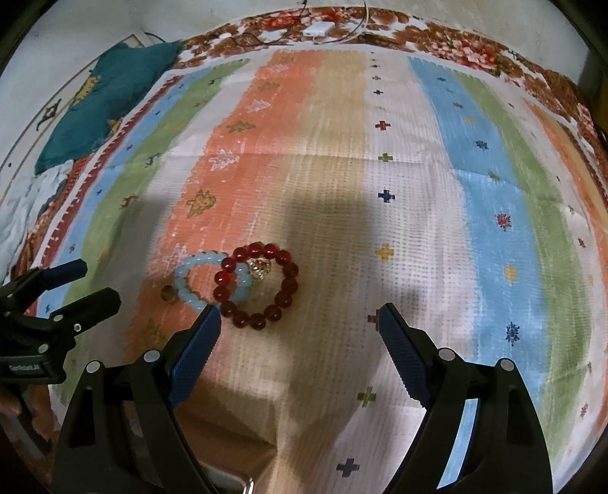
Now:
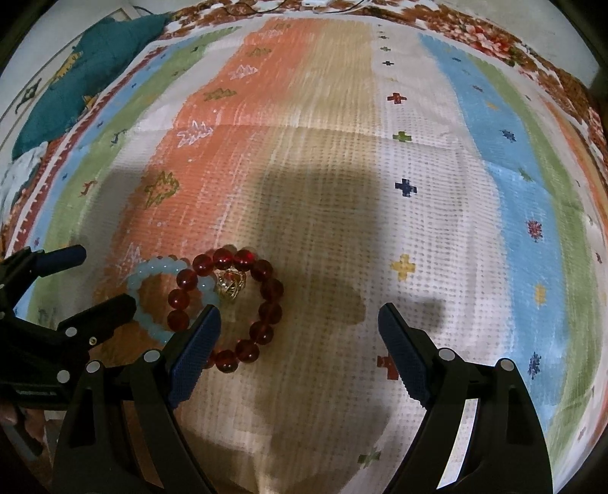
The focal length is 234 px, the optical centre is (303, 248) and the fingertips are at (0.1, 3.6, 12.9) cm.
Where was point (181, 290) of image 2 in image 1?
[224, 271]
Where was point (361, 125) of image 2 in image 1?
[354, 150]
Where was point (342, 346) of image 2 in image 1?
[342, 307]
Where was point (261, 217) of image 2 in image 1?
[281, 222]
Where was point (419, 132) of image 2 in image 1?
[399, 153]
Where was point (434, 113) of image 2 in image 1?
[414, 135]
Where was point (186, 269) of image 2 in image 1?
[227, 257]
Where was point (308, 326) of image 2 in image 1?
[316, 294]
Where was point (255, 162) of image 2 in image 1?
[275, 183]
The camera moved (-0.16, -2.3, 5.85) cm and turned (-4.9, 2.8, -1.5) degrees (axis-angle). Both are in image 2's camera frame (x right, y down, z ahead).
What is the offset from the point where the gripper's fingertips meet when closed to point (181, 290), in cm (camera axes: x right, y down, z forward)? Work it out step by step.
In image 1: (224, 271)
Lens distortion: too large to triangulate
Depth by eye: about 12.4 cm
Right of the camera: about -7.2 cm
Down from the camera: about 2.4 cm
Offset = (right, down, depth) - fingertips = (-7.2, 2.4, 12.4) - (0.1, 3.6, 12.9) = (-7.3, -1.2, -0.5) cm
Would closing now pinch that exact spot? no
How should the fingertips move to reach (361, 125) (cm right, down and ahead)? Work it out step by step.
In image 1: (354, 150)
Lens distortion: too large to triangulate
Depth by eye: about 17.7 cm
Right of the camera: about 5.1 cm
Down from the camera: about -10.7 cm
Offset = (right, down, depth) - fingertips = (5.1, -10.7, 17.7) - (0.1, 3.6, 12.9) = (5.0, -14.3, 4.8) cm
Would closing now pinch that exact spot? no
